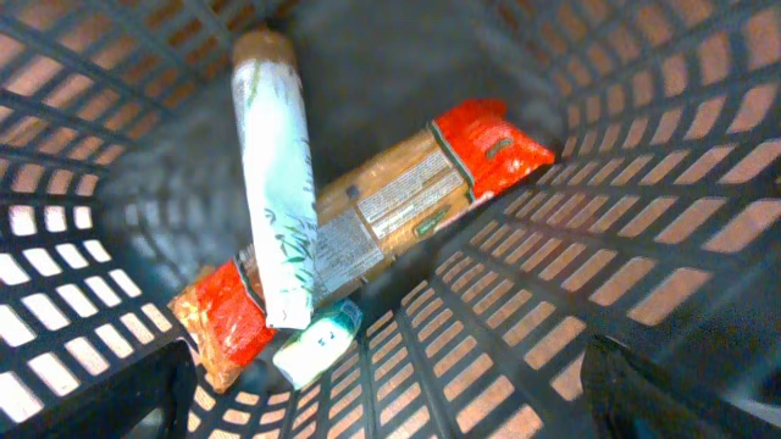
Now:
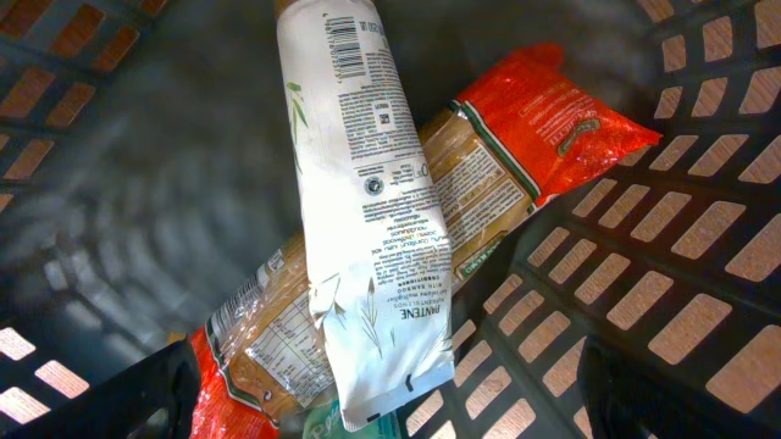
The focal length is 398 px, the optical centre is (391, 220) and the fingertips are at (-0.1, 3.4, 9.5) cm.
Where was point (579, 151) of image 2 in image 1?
[504, 161]
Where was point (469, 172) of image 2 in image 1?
[429, 166]
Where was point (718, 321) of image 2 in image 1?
[607, 261]
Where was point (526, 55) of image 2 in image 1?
[478, 102]
